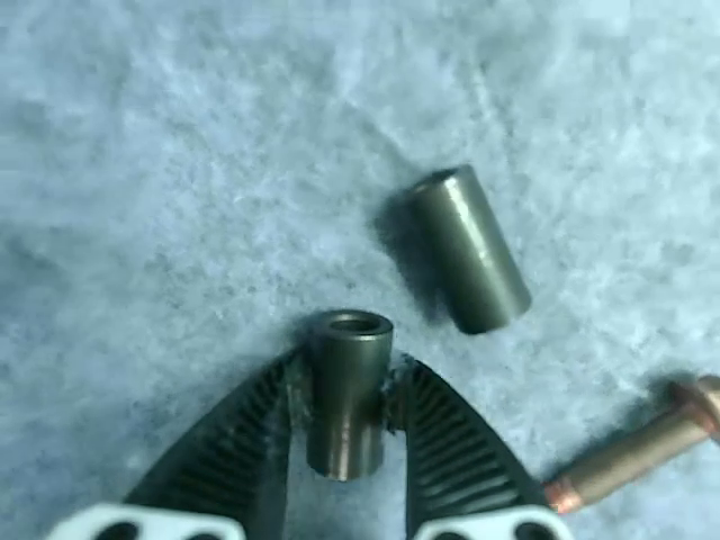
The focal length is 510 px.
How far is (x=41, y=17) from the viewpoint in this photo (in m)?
0.10

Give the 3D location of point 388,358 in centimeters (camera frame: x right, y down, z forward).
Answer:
(0.3, 1.9, 10.9)

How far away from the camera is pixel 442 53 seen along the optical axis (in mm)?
107

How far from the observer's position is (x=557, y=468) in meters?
0.13

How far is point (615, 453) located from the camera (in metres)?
0.13

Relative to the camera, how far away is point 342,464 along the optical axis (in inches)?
4.36

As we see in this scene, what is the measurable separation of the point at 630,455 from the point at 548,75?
92 mm

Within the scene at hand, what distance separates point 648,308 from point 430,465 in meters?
0.07

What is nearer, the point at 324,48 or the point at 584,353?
the point at 324,48

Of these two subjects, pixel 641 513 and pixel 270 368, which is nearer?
pixel 270 368

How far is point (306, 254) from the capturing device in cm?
11.4

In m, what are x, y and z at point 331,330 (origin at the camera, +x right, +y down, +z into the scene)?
(-0.009, 0.012, 0.106)

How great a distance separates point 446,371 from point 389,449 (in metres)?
0.02

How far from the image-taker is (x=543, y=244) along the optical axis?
0.392 ft

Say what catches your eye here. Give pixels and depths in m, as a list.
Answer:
- copper bolt (631, 455): 0.125 m
- dark sleeve (350, 416): 0.108 m

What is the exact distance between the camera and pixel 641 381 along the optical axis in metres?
0.13

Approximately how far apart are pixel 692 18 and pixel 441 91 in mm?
59
